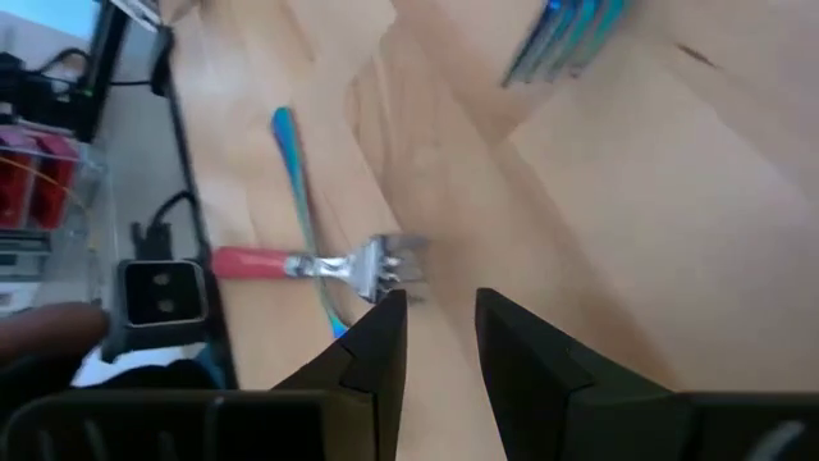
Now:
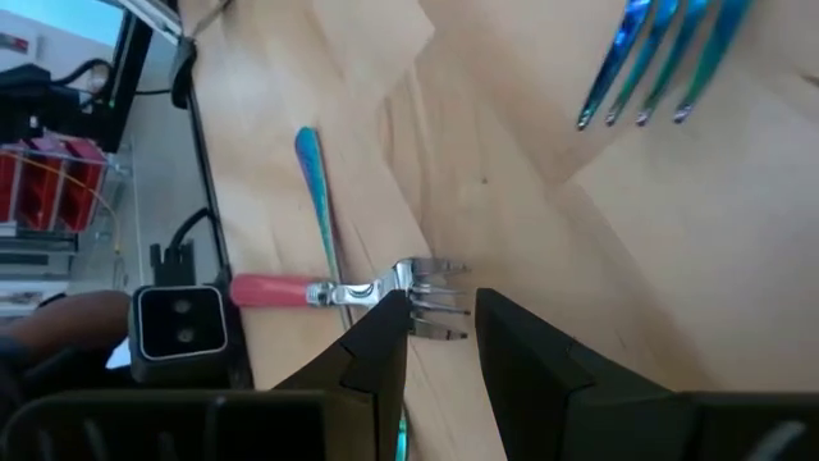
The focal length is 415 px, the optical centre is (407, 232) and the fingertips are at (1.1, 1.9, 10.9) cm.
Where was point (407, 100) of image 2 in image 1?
[373, 80]
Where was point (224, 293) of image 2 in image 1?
[203, 267]
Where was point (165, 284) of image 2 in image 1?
[146, 258]
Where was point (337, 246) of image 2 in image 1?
[312, 220]
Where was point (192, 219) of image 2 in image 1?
[171, 201]
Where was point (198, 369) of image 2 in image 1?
[178, 336]
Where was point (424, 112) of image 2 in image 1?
[387, 89]
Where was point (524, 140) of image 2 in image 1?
[469, 107]
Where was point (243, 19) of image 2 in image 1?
[221, 6]
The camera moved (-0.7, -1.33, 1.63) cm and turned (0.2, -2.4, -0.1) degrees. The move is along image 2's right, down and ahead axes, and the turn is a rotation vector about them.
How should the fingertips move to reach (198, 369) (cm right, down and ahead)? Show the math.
In image 1: (178, 336)
Lens distortion: small
Corrected for the turn = (178, 336) rotated by (-0.2, 2.4, 0.1) degrees = (200, 335)
Shift in y = 335 − 369 = -34 px
Pixels from centre = 335 − 232 = 103 px
Depth = (focal length × move down − pixels from centre × move ahead) / shift = (415 × (-1.33) − 103 × 1.63) / (-34) = (-551.95 − 167.89) / (-34) = -719.84 / (-34) = 21.2 cm
Right of the camera = (x − centre x) × depth / focal length = (198 − 407) × 21.2 / 415 = -10.7 cm
Down from the camera = (y − centre y) × depth / focal length = (369 − 232) × 21.2 / 415 = 7.0 cm
From the fingertips = (right, down, depth) − fingertips = (-10.7, 7.0, 21.2) − (1.1, 1.9, 10.9) = (-11.8, 5.1, 10.3) cm
Would closing now pinch that exact spot? no
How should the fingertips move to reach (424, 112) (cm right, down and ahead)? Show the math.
In image 1: (387, 89)
Lens distortion: small
Corrected for the turn = (387, 89) rotated by (-0.2, 2.4, 0.1) degrees = (405, 91)
Shift in y = 91 − 112 = -21 px
Pixels from centre = 91 − 232 = -141 px
Depth = (focal length × move down − pixels from centre × move ahead) / shift = (415 × (-1.33) − (-141) × 1.63) / (-21) = (-551.95 − (-229.83)) / (-21) = -322.12 / (-21) = 15.3 cm
Right of the camera = (x − centre x) × depth / focal length = (424 − 407) × 15.3 / 415 = 0.6 cm
Down from the camera = (y − centre y) × depth / focal length = (112 − 232) × 15.3 / 415 = -4.4 cm
From the fingertips = (right, down, depth) − fingertips = (0.6, -4.4, 15.3) − (1.1, 1.9, 10.9) = (-0.5, -6.3, 4.4) cm
Would closing now pinch that exact spot? no
